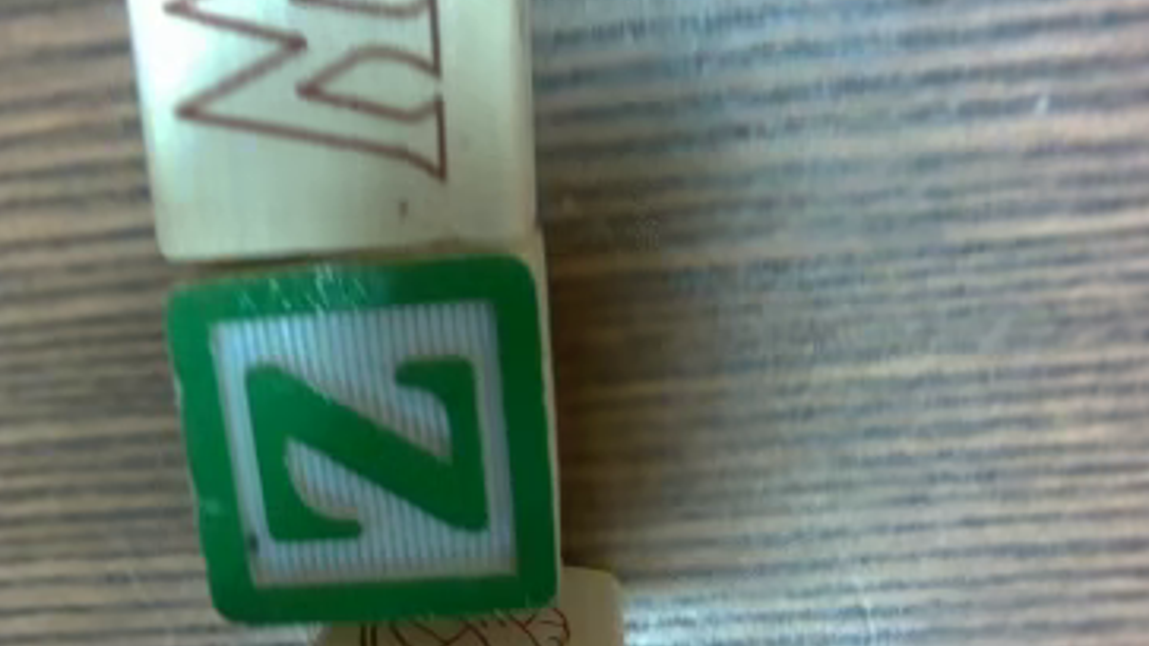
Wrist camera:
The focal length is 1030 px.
1. What's the minimum gripper opening that fits around the green-faced cube seen at (365, 372)? Give it in centimeters. Format: JSON
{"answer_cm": 3}
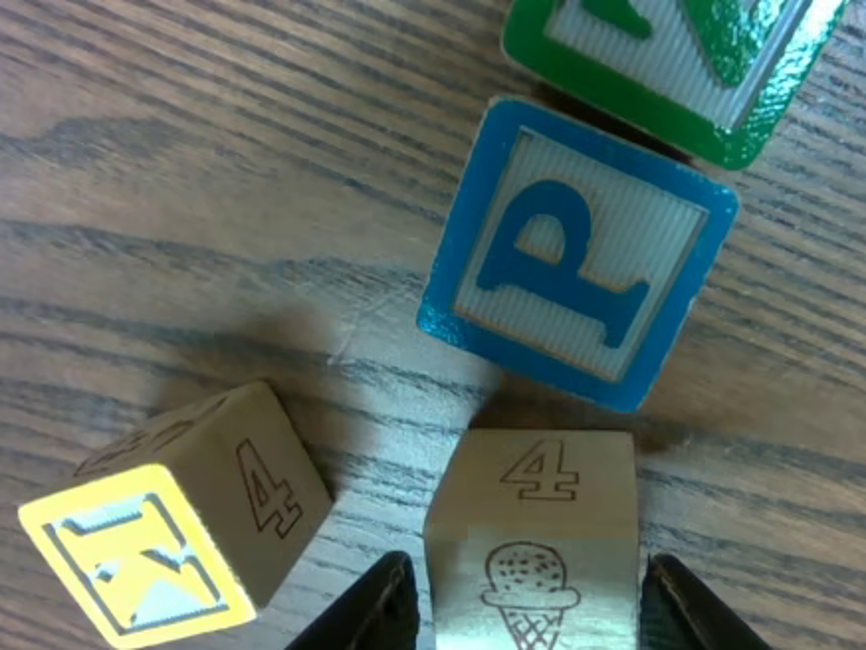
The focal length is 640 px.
2. What's the minimum gripper opening that fits around the blue-lettered block seen at (585, 230)? Give it in centimeters. Format: JSON
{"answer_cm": 3}
